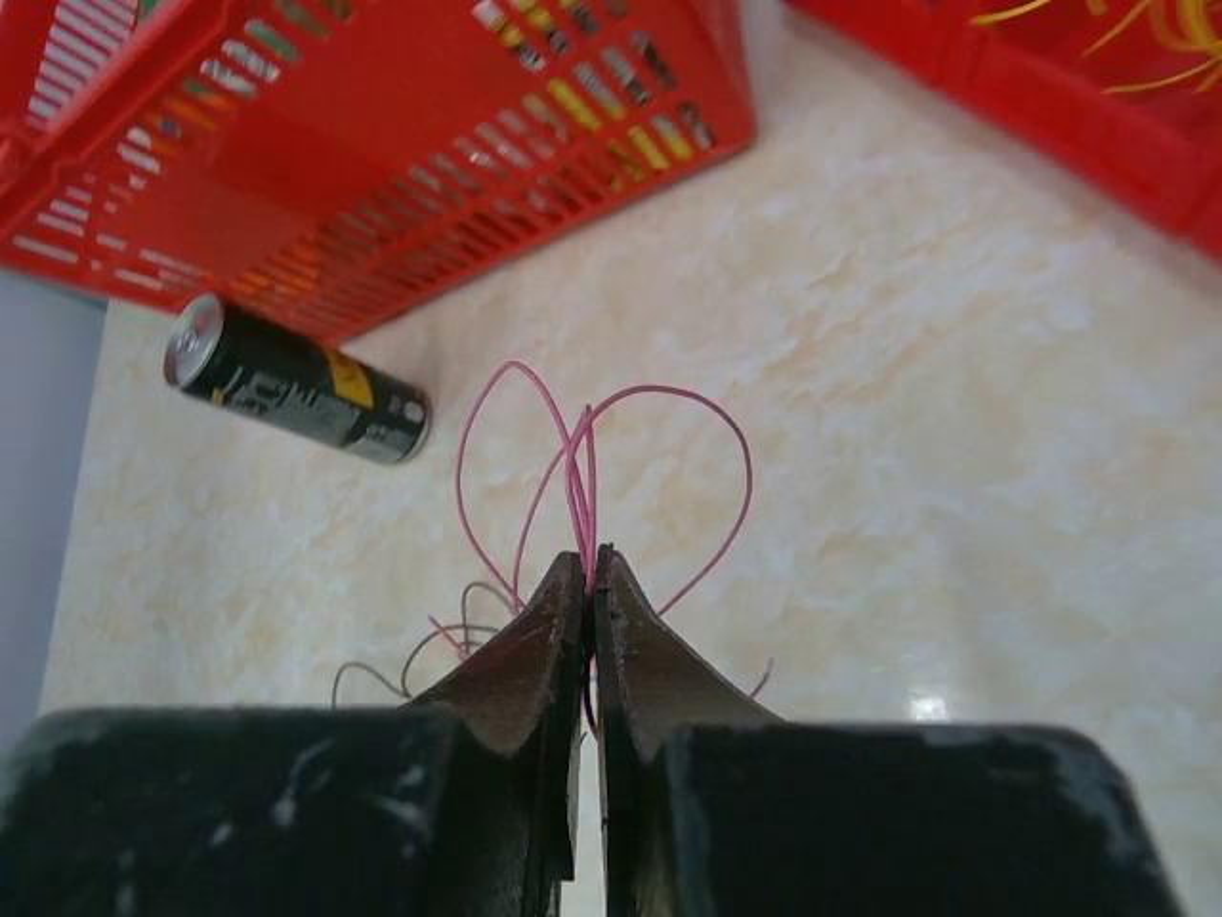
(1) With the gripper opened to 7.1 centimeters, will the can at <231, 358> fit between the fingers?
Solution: Yep
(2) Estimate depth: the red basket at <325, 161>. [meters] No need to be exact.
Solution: About 0.37 meters
